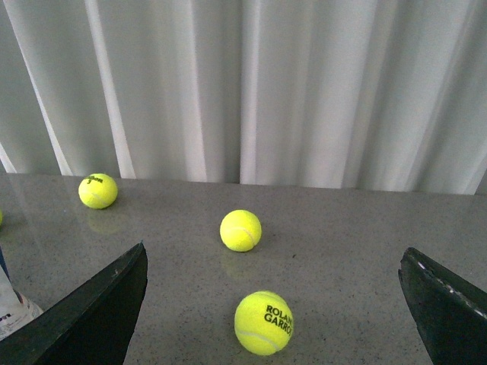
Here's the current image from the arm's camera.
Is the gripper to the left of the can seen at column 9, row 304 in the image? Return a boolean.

False

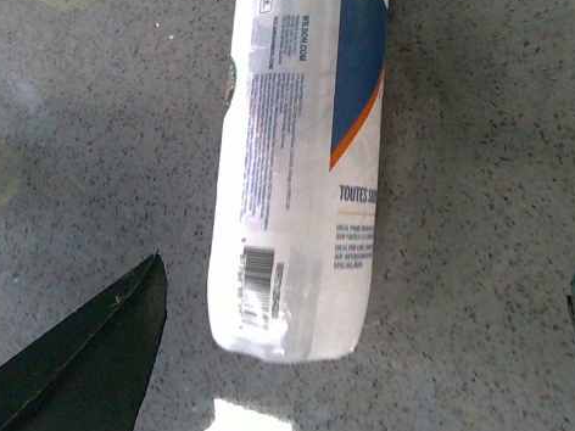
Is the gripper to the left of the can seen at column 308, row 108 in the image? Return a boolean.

False

